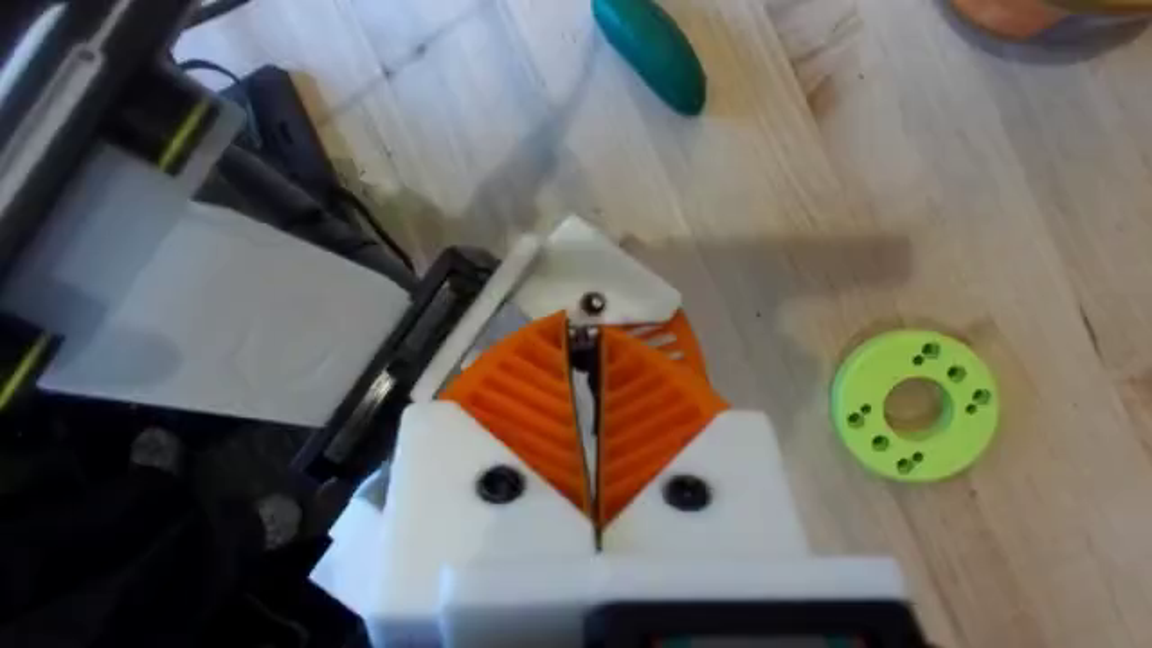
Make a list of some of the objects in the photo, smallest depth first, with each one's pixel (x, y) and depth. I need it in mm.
green oval object: [967, 422], 375 mm
green oval object: [645, 35], 376 mm

